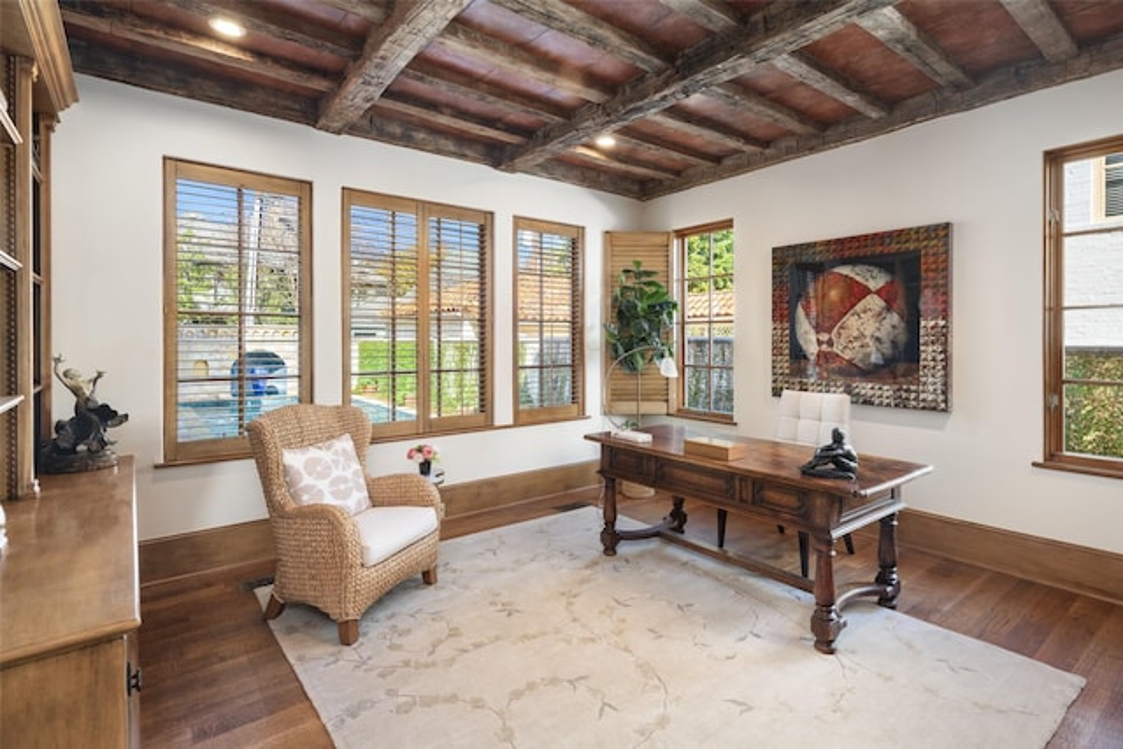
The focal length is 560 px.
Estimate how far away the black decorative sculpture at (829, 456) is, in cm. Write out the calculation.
Edges: (800, 466), (858, 466)
Real size: about 26.3 cm
Apparent size = 858 - 800 = 58 px
Depth = focal length * real size / apparent size = 560 * 26.3 / 58 = 253.9 cm
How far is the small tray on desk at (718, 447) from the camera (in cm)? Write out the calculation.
Edges: (683, 444), (744, 453)
Real size: about 33.0 cm
Apparent size = sqrt((744 - 683)^2 + (453 - 444)^2) = 62 px
Depth = focal length * real size / apparent size = 560 * 33.0 / 62 = 298.1 cm
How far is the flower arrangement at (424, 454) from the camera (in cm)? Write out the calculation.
Edges: (406, 456), (438, 451)
Real size: about 22.6 cm
Apparent size = sqrt((438 - 406)^2 + (456 - 451)^2) = 32 px
Depth = focal length * real size / apparent size = 560 * 22.6 / 32 = 395.5 cm
